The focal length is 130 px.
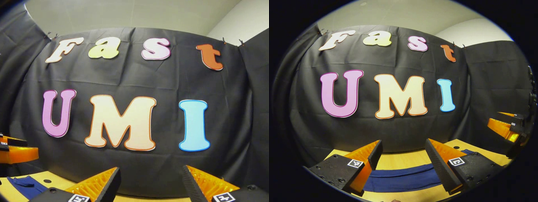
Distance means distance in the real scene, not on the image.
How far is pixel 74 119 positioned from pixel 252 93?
1.229 meters

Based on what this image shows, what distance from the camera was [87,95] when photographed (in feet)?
2.262

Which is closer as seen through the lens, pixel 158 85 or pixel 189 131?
pixel 189 131

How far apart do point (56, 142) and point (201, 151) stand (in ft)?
2.723

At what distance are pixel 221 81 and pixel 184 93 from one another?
31.9 cm

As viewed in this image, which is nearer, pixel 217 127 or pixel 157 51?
pixel 217 127

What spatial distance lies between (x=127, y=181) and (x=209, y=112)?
625 mm

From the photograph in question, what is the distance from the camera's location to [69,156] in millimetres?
590

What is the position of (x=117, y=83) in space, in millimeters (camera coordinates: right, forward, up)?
(-99, 713, 113)

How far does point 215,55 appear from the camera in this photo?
791 millimetres

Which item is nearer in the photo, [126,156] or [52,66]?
[126,156]

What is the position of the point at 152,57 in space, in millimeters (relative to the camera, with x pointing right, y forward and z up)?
(107, 779, 326)

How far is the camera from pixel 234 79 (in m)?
0.688

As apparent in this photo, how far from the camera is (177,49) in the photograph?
0.806 meters

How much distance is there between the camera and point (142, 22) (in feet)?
6.525

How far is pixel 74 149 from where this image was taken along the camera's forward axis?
0.592m

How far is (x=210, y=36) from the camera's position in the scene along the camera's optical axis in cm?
172.5

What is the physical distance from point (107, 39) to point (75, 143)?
85.1 centimetres

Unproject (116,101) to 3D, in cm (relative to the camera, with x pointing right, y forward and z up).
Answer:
(-9.9, 66.7, -0.1)

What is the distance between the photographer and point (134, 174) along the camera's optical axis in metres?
0.529

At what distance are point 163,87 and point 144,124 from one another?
0.264m
